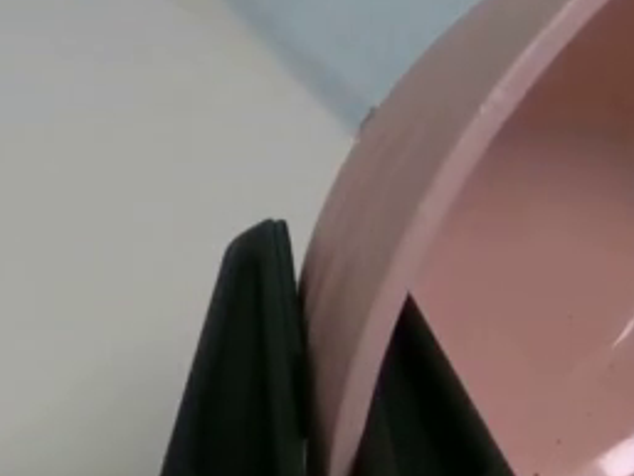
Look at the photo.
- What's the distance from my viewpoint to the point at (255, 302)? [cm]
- 10.1cm
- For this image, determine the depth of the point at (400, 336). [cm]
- 9.4cm
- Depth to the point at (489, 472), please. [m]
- 0.077m
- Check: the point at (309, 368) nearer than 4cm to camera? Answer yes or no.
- no
